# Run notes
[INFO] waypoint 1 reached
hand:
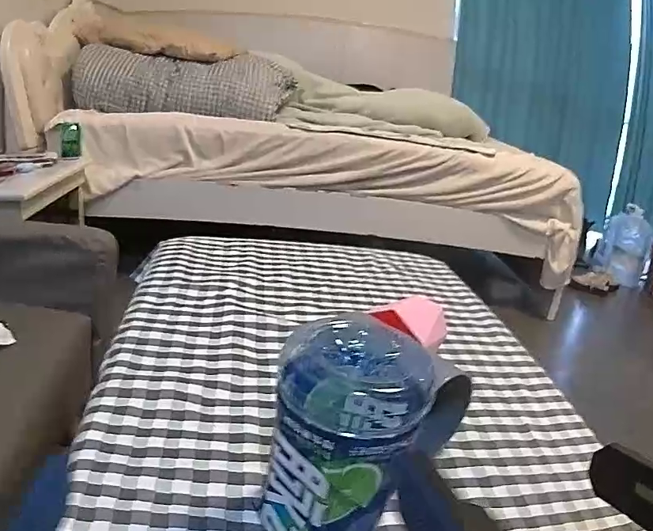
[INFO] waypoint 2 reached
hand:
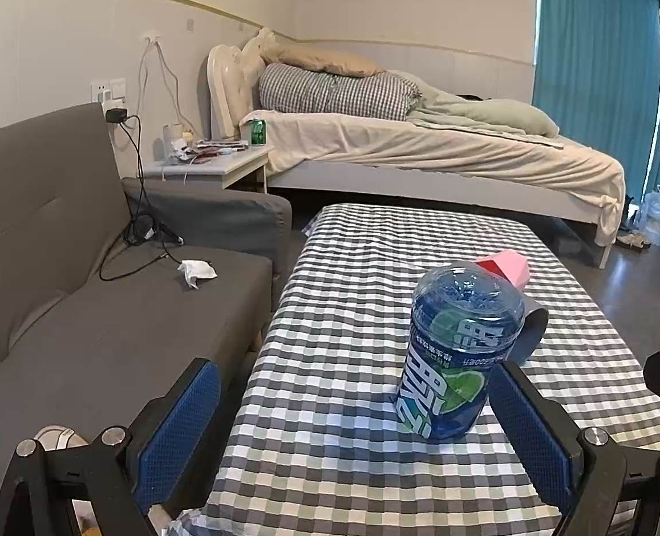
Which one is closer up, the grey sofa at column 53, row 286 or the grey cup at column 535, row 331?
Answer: The grey cup.
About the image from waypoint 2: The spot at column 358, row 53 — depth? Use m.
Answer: 2.56 meters.
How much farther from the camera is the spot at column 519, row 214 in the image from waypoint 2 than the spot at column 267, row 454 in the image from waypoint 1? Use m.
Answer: 1.57 meters.
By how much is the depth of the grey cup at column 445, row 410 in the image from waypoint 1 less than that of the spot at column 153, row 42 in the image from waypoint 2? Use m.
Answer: 0.72 meters.
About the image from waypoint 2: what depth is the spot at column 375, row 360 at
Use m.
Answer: 0.30 meters.
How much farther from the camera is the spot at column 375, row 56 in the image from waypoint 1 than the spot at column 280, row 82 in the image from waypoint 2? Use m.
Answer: 1.26 meters.
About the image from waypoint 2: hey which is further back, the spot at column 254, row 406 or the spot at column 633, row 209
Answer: The spot at column 633, row 209.
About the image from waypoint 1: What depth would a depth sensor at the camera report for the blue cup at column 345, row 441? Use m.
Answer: 0.19 meters.
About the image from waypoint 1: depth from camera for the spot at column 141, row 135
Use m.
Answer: 1.49 meters.
